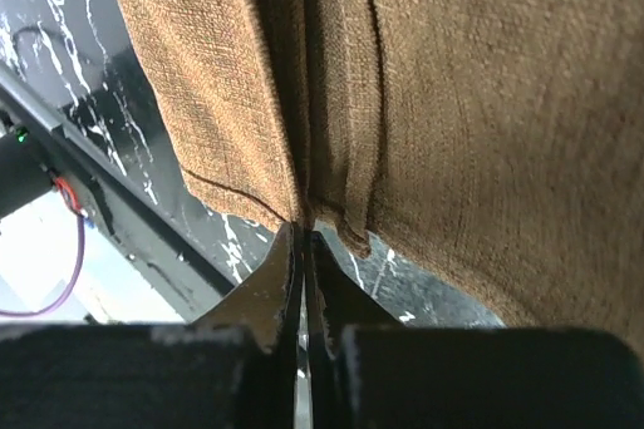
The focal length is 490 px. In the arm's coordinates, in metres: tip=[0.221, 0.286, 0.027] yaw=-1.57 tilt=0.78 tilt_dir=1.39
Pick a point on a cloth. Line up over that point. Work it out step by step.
Cloth: at (447, 62)
Where the gripper would land: (326, 220)
Offset right in the image ≈ 0.028 m
Offset up in the image ≈ 0.066 m
Image right, in the arm's axes = (cos(yaw), sin(yaw)) = (cos(-1.57), sin(-1.57)) = (0.001, -1.000)
Image up, in the arm's axes = (-sin(yaw), cos(yaw)) = (1.000, 0.001)
Move = offset right · image right + offset up · image up = 0.028 · (0.001, -1.000) + 0.066 · (1.000, 0.001) = (0.066, -0.028) m
Goal = tip + move = (0.221, 0.286) + (0.066, -0.028) = (0.287, 0.258) m
Length of the move = √(0.066² + (-0.028)²) = 0.072 m
Lined up already (within 0.02 m)? 0.072 ≥ 0.02, so no
